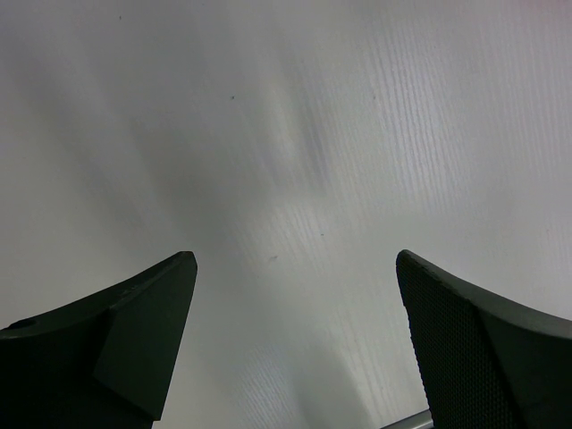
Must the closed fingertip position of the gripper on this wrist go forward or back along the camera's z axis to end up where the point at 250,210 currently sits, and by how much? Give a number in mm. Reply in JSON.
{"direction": "forward", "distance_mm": 76}

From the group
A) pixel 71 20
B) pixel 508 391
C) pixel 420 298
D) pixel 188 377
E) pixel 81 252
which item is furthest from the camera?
pixel 188 377

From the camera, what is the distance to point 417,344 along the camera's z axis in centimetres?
12.3

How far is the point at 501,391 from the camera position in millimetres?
72

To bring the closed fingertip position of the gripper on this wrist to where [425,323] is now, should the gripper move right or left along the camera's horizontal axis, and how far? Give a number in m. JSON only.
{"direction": "right", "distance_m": 0.044}

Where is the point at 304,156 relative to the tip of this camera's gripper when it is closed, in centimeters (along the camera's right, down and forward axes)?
(0.8, -5.6, 7.0)

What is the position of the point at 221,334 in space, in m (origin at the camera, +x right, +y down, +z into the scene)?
(-0.050, 0.086, 0.251)

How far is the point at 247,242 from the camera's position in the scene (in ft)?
0.760

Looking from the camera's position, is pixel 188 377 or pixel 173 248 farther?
pixel 188 377

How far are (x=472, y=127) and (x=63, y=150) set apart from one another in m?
0.253

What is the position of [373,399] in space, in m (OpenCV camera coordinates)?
(0.069, 0.155, 0.291)

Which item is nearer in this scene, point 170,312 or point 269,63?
point 170,312

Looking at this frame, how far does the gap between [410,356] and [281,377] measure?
106 millimetres

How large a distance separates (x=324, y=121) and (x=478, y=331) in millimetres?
159

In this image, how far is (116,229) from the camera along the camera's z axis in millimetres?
217

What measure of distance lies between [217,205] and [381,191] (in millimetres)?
108

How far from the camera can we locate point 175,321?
125 millimetres

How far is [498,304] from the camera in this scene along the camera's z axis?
8.8 centimetres

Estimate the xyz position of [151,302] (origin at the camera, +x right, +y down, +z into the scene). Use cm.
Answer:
(-4.2, 2.7, 10.6)

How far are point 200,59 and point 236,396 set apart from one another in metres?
0.241

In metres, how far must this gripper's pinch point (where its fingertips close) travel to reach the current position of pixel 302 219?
0.085

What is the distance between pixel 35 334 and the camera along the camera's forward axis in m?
0.061

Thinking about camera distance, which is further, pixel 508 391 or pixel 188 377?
pixel 188 377

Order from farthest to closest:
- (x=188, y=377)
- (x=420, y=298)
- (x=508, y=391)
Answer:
(x=188, y=377) → (x=420, y=298) → (x=508, y=391)

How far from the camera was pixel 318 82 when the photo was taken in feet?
0.677

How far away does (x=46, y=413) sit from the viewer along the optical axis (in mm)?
67

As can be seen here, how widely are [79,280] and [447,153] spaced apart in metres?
0.255
